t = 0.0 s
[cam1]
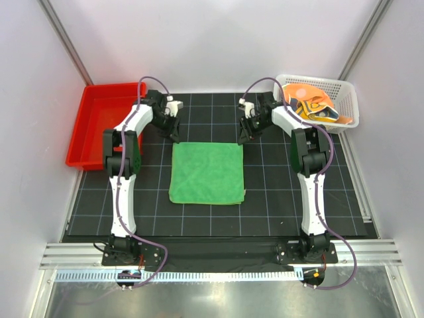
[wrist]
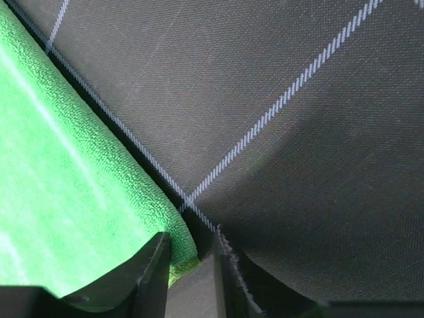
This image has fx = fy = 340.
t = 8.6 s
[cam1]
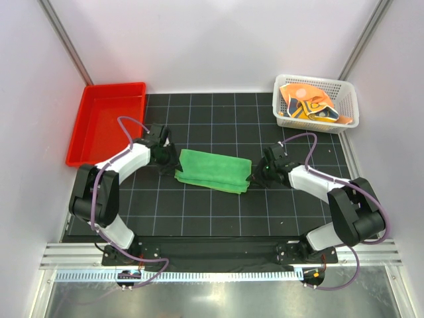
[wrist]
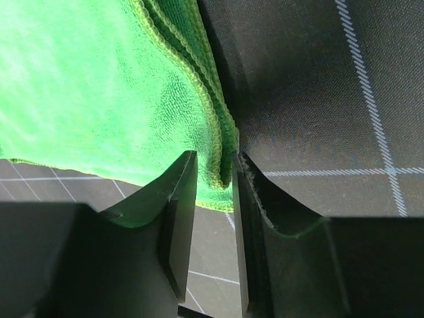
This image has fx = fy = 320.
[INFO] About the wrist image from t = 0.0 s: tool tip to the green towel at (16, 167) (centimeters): 12
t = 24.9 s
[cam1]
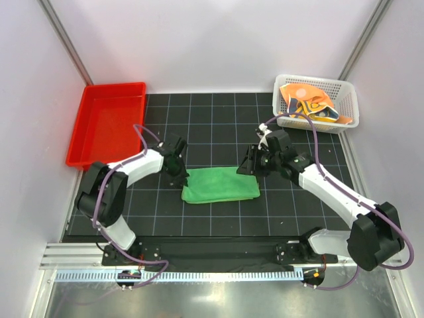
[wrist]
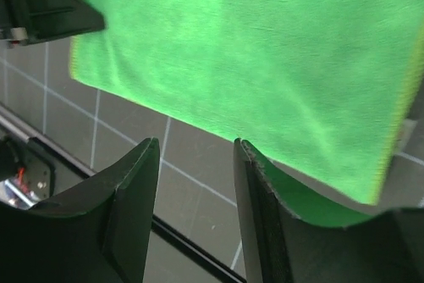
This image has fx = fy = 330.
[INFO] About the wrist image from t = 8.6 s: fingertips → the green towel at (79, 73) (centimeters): 10
